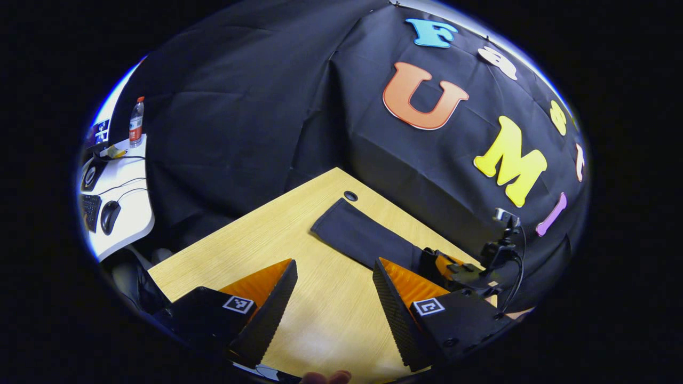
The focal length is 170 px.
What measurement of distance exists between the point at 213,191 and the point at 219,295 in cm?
78.3

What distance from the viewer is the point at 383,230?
1.574ft

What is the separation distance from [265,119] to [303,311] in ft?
2.412

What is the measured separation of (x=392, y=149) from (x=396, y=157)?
3.6 cm

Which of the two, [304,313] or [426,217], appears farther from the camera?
[426,217]

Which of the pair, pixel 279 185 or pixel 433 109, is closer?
pixel 433 109

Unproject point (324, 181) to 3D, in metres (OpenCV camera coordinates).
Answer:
(-0.057, -0.058, 0.598)

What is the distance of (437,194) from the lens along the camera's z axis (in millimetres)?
607

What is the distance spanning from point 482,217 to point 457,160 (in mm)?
309

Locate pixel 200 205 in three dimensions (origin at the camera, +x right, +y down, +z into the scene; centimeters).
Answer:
(-68.2, 5.6, 62.9)

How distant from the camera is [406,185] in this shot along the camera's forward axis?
652 millimetres

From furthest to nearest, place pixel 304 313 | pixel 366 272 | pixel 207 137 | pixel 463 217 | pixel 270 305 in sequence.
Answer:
1. pixel 463 217
2. pixel 207 137
3. pixel 366 272
4. pixel 304 313
5. pixel 270 305

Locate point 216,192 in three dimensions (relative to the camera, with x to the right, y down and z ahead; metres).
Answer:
(-0.584, -0.015, 0.651)

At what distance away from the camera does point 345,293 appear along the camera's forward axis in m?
0.279

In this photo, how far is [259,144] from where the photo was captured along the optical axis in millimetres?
654

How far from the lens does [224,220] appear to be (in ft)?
2.518

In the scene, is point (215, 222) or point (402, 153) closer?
point (402, 153)

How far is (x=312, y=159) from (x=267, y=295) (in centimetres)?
78.3

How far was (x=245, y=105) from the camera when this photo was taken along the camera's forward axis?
0.502 metres

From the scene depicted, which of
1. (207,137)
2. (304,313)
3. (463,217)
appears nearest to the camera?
(304,313)

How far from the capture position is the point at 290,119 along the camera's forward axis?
662 mm

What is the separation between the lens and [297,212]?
415 mm

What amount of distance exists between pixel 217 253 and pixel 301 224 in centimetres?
20.6
